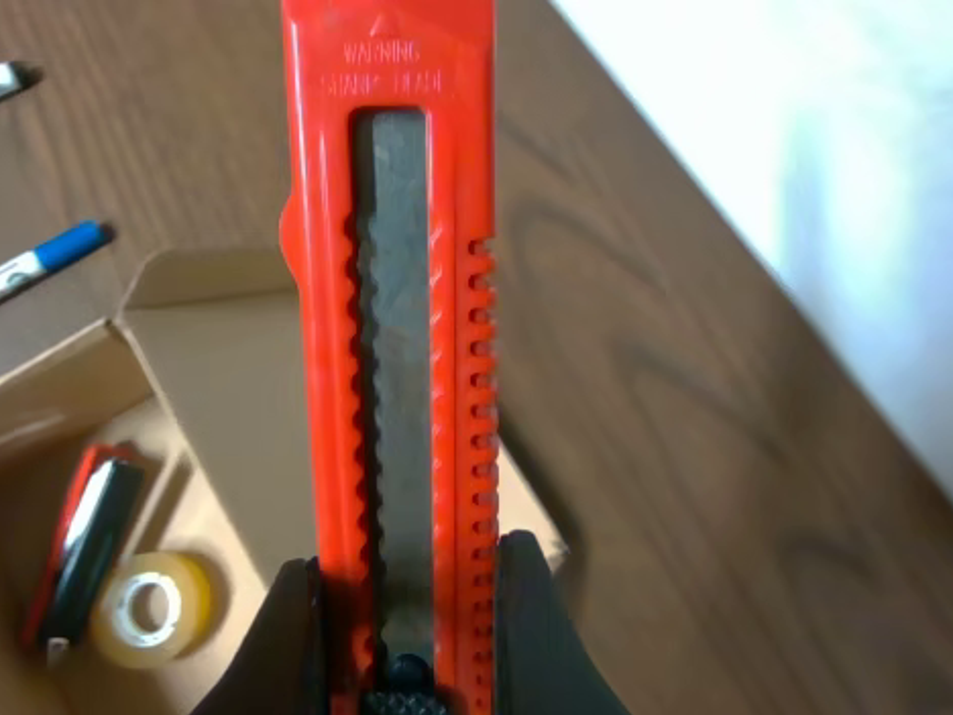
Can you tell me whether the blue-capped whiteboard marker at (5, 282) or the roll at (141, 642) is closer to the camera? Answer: The roll.
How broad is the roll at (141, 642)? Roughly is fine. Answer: Around 2 inches, I'd say.
